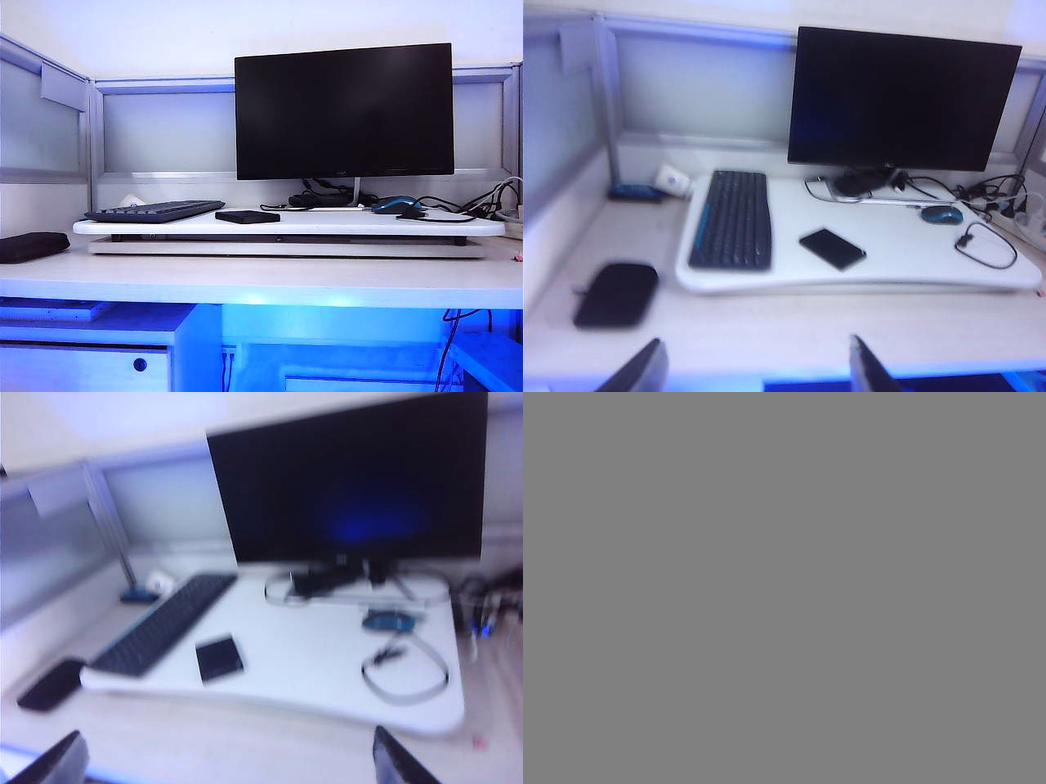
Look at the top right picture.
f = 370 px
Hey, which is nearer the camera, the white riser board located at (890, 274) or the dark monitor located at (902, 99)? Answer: Should be the white riser board.
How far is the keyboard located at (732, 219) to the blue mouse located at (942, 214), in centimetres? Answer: It comes to 50.0 cm.
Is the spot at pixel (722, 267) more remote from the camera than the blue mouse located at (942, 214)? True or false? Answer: False
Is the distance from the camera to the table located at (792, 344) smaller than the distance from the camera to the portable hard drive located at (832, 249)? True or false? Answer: True
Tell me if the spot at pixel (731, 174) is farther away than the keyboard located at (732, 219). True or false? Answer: True
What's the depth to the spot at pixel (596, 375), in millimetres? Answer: Its depth is about 508 mm.
